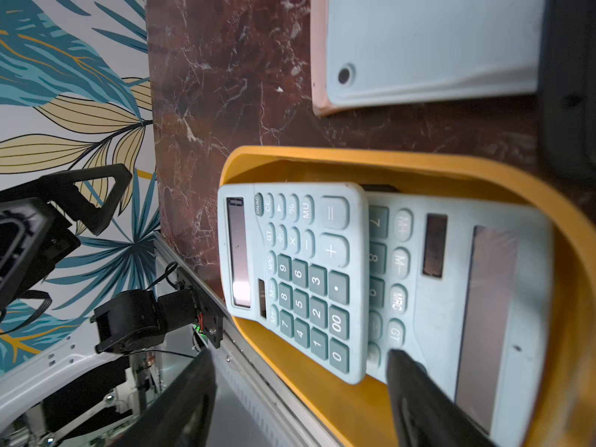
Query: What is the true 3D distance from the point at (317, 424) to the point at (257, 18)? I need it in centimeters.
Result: approx. 41.6 cm
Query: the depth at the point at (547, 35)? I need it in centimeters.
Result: approx. 7.6 cm
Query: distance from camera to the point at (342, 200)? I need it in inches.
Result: approx. 5.6 in
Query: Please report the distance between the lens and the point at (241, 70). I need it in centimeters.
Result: approx. 29.8 cm
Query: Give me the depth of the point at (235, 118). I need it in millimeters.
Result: approx. 322 mm
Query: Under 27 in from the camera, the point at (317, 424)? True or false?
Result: true
